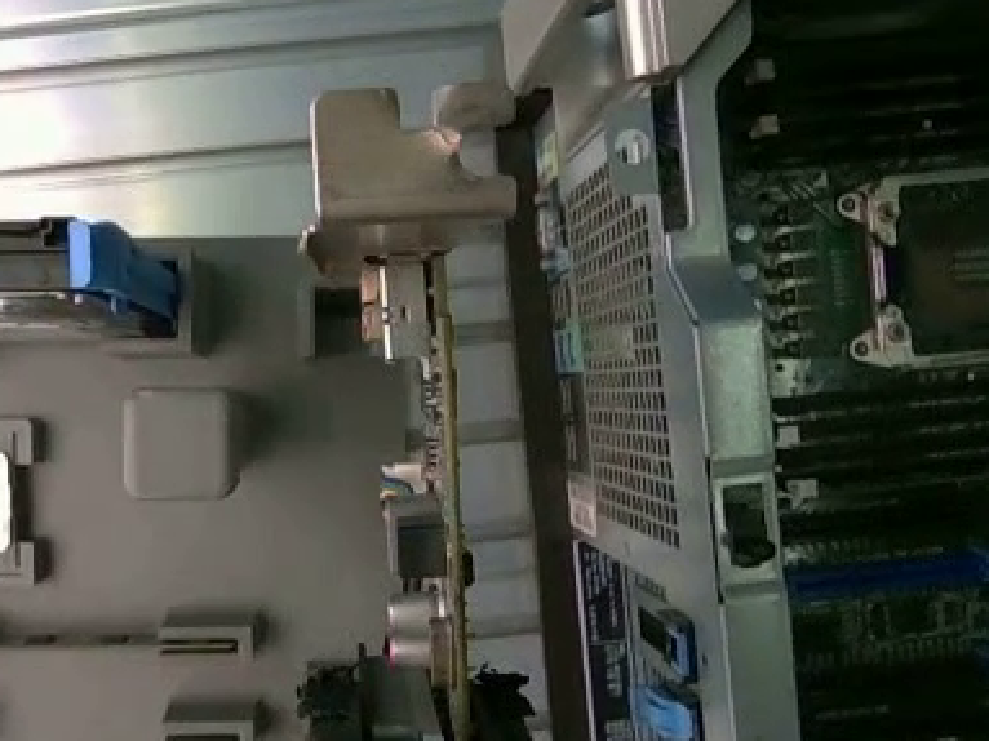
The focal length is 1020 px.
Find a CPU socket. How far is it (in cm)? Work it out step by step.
Position in the image: (974, 259)
Endpoints: (959, 172), (974, 362)
Span in the image = √((974 − 959)² + (362 − 172)²) = 191 px
Real span ≈ 7.4 cm
Depth = focal length × real span / span in the image = 1020 × 7.4 / 191 = 39.5 cm
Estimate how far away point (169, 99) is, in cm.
40.7
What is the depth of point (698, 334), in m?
0.241
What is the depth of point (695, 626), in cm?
26.2
